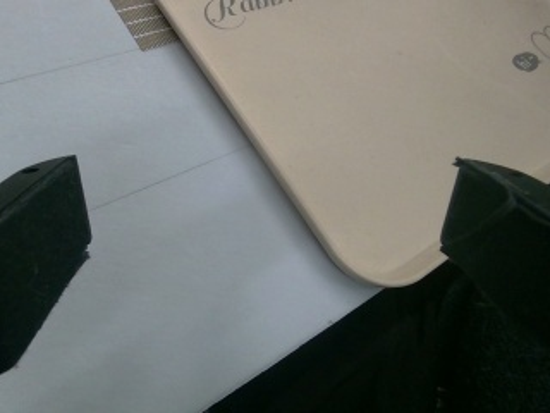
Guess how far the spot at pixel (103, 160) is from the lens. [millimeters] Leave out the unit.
190
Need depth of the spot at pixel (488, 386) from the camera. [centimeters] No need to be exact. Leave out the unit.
22
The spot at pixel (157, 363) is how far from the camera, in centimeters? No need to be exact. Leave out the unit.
16
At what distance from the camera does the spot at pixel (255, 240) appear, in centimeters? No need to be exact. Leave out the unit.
20
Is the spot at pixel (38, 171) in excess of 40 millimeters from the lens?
Yep
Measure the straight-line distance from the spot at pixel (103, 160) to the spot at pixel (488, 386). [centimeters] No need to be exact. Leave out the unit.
25
